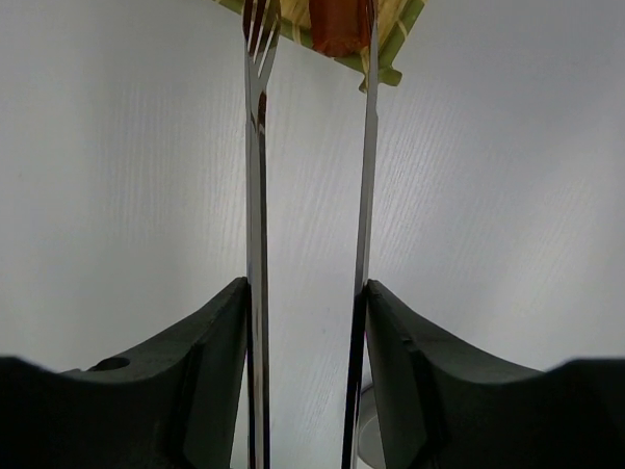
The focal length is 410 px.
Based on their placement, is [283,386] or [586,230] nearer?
[586,230]

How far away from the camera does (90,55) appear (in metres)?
0.250

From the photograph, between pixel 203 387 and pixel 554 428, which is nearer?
pixel 554 428

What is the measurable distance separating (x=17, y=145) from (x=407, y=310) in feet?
0.972

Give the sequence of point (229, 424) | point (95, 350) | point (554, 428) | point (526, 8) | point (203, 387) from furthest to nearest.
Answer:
point (95, 350) > point (526, 8) > point (229, 424) > point (203, 387) > point (554, 428)

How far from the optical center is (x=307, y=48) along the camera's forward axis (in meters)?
0.240

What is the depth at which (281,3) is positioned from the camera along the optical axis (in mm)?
224

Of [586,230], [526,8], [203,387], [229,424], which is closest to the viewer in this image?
[203,387]

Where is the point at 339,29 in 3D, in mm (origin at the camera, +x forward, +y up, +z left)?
(214, 108, -14)

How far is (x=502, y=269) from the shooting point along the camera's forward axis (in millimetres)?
294

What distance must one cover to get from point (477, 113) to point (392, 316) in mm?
192

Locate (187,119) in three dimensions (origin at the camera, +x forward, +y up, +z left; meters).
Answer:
(0.263, 0.075, 0.081)

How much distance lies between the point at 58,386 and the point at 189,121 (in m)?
0.245

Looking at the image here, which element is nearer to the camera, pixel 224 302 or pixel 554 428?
pixel 554 428

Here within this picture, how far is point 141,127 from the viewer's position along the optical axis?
26.7 centimetres

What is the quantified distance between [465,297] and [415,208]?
85 mm

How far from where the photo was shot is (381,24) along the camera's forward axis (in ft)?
0.719

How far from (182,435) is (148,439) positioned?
0.042ft

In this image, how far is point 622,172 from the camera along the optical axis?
10.17 inches

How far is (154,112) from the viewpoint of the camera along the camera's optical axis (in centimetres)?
26.2

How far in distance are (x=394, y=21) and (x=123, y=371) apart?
218 mm

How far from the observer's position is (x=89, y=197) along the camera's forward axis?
11.48 inches

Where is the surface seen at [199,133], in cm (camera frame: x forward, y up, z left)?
(26.7, 6.6, 7.5)
